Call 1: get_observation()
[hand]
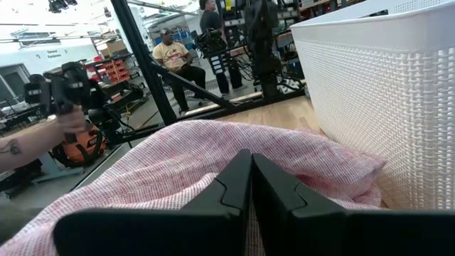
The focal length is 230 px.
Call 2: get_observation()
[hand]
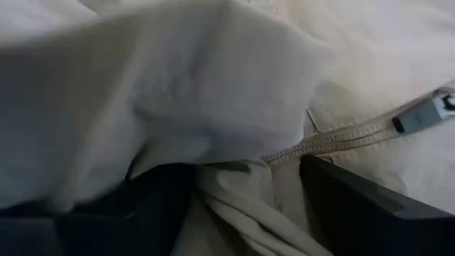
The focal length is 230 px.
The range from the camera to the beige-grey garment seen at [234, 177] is 9.2cm.
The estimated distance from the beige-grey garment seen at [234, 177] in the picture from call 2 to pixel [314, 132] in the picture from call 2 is 4.0cm.
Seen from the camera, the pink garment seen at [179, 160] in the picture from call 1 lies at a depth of 12.5cm.
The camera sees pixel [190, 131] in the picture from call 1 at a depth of 13.1cm.
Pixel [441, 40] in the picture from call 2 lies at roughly 11.4cm from the camera.
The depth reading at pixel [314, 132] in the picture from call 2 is 10.0cm.
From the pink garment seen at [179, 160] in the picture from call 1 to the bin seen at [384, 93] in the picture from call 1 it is 19.1cm.
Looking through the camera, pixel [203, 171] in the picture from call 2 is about 9.3cm away.
